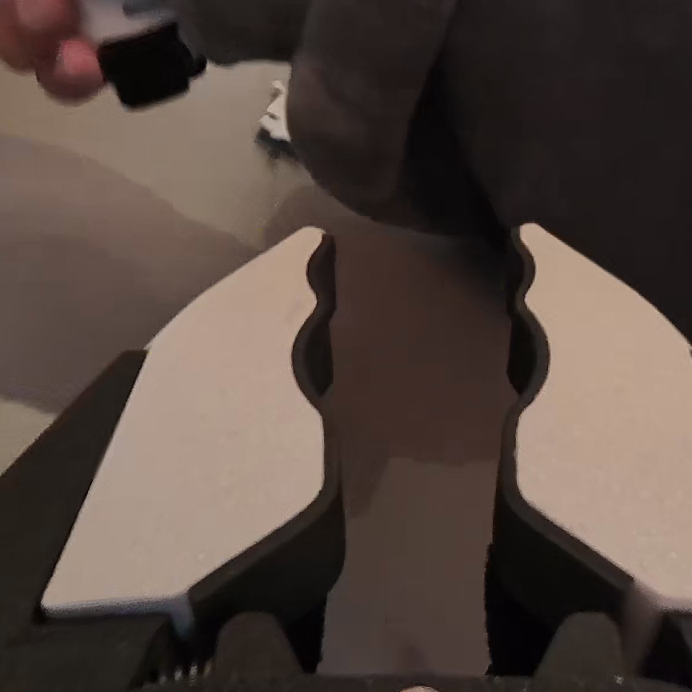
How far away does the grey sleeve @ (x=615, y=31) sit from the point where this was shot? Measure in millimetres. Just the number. 176
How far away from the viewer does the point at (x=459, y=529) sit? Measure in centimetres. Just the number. 23.2
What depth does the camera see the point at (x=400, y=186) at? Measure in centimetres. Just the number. 21.0
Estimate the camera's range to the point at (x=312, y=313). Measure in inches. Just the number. 4.0
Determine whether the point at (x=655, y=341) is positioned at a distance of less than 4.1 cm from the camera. No.
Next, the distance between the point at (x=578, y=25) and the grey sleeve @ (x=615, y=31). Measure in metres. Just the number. 0.013
